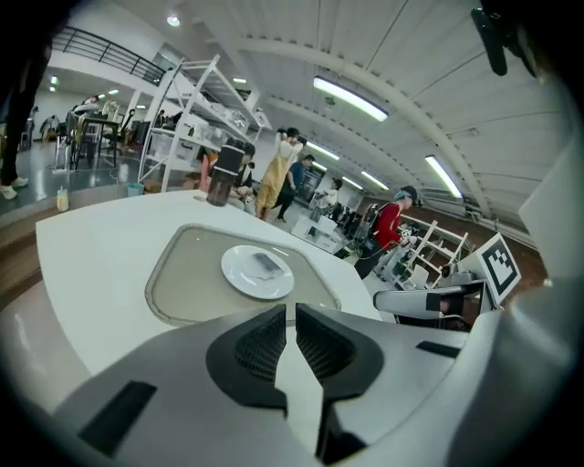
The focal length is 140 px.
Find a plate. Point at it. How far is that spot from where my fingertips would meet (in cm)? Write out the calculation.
Where the fingertips would meet: pixel (299, 297), depth ≈ 11.0 cm
Plate: pixel (258, 276), depth ≈ 25.9 cm
Forward = object depth - fingertip depth = 25.9 - 11.0 = 14.9 cm
Right of the fingertips ≈ -7.0 cm
Down from the fingertips ≈ 3.0 cm
Total distance = √(forward² + right² + down²) = √(14.9² + (-7.0)² + 3.0²) = 16.7 cm
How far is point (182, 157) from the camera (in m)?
1.386
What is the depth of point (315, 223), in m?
2.799
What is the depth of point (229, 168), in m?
0.447
